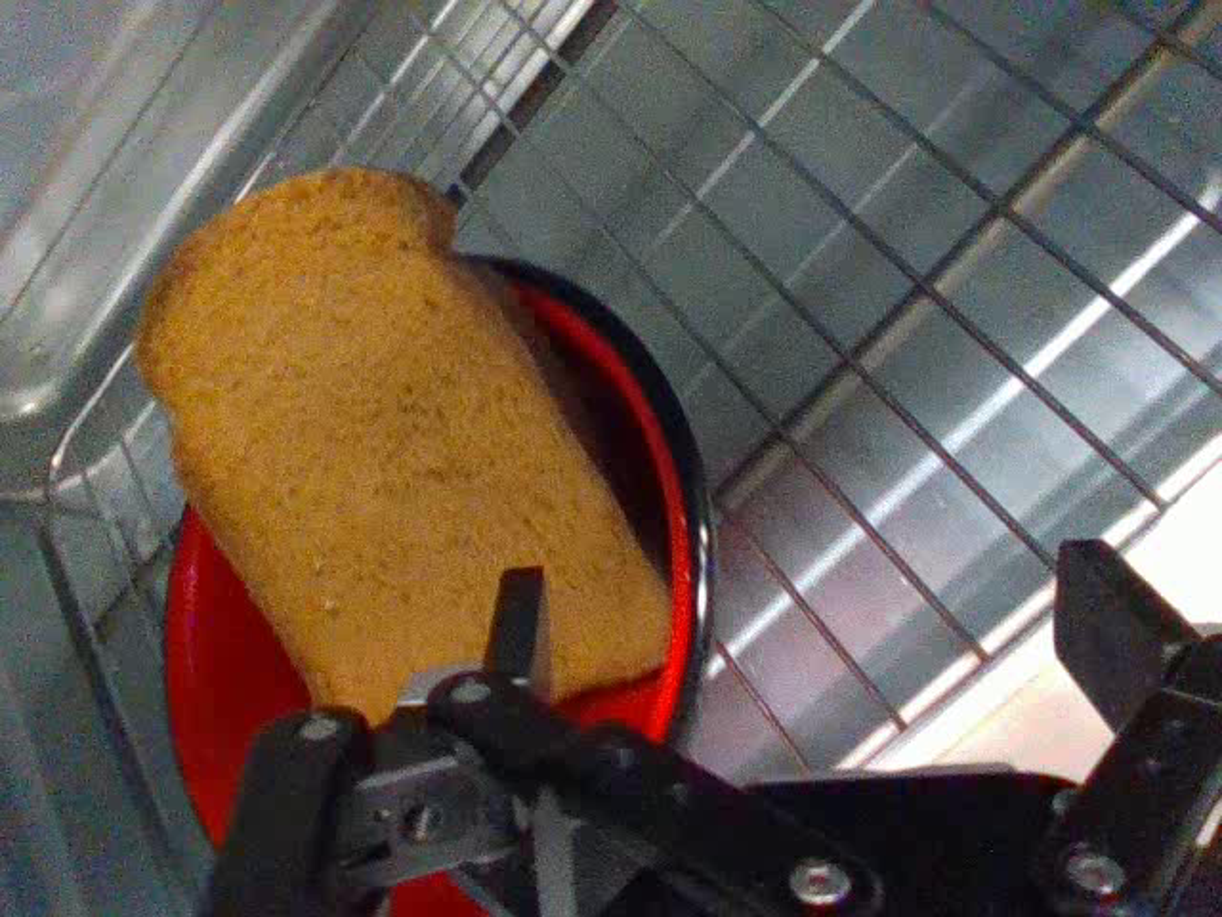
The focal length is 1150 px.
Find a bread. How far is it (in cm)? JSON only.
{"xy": [379, 453], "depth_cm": 28.6}
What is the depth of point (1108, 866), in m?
0.096
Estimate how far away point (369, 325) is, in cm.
28.5
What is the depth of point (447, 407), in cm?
28.5
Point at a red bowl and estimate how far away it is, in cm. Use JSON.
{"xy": [231, 677], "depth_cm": 32.5}
